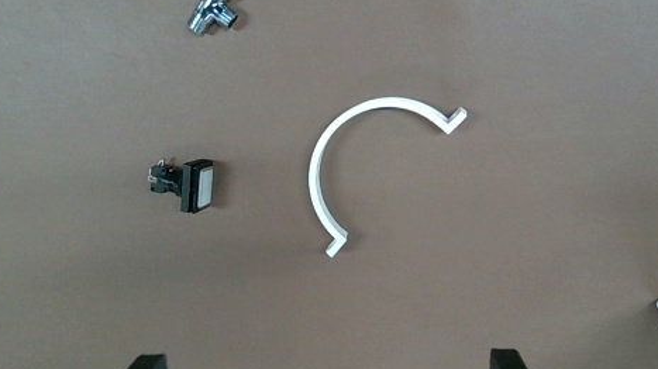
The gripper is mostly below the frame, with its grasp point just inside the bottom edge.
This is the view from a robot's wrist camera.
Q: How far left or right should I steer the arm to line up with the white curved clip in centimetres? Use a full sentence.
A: I need to move sideways to line up with the white curved clip, and the move is 8.8 centimetres right.
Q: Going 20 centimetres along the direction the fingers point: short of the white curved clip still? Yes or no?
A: Yes
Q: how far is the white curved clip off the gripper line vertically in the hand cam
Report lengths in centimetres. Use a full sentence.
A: Aligning the fingers with the white curved clip, as seen in the wrist camera, takes a vertical move of 6.3 centimetres up.
